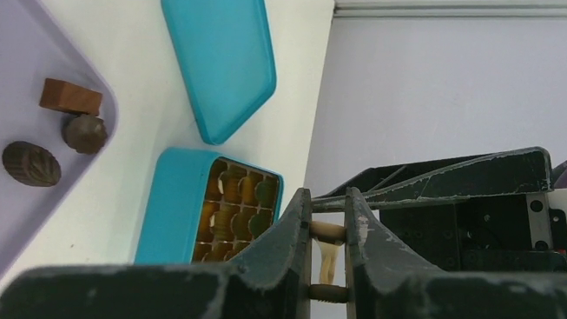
As a diptych made by cutting this image in two, which panel shows the part of the purple tray at column 17, row 50, right or left?
(A) left (B) right
Answer: (A) left
Which sideways error, right or left from the camera's view, does the gripper have when the teal lid is the reference?
(A) right (B) left
Answer: (A) right
